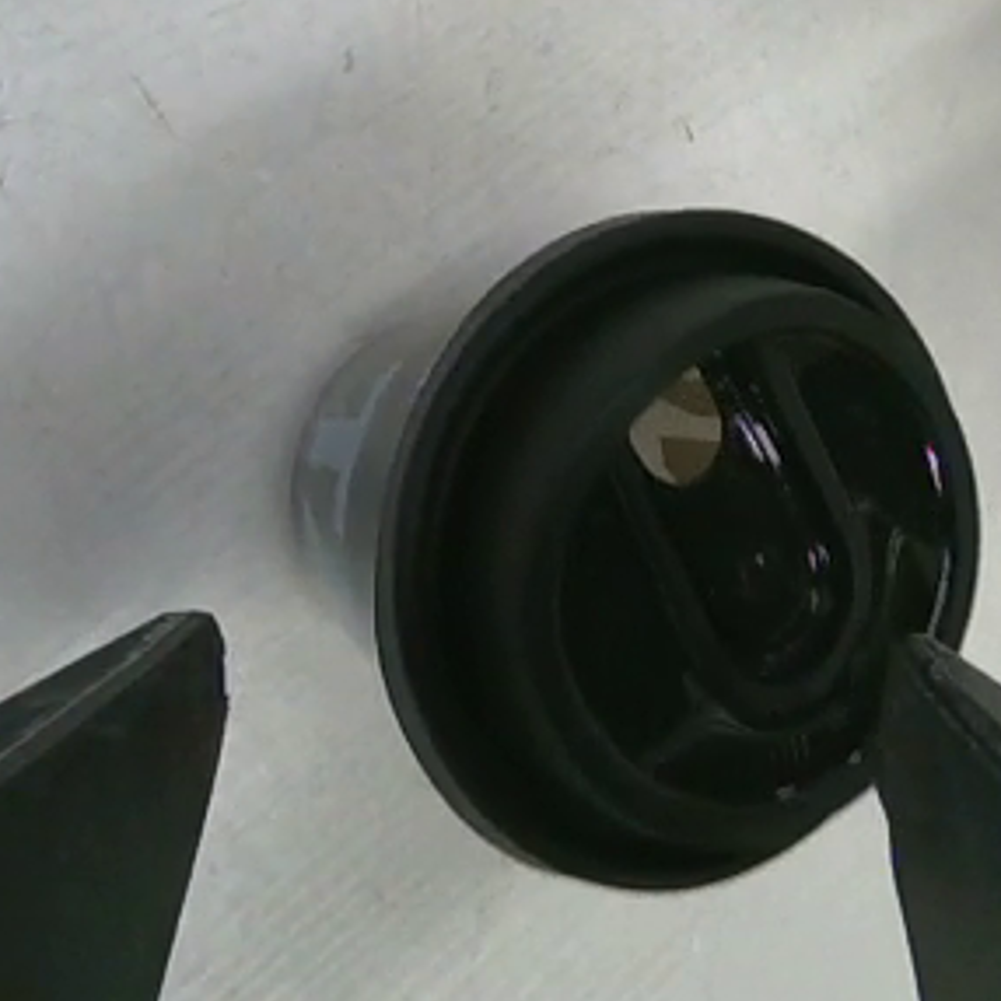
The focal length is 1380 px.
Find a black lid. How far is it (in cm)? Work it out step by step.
Position in the image: (673, 519)
Endpoints: (486, 831), (851, 263)
Span in pixels = √((851 - 486)² + (831 - 263)²) = 675 px
Physical span ≈ 8.7 cm
Distance from the camera = focal length · physical span / span in pixels = 1380 · 8.7 / 675 = 17.8 cm
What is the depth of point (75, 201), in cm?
22.5
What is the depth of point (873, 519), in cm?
17.8
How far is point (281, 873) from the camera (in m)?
0.255
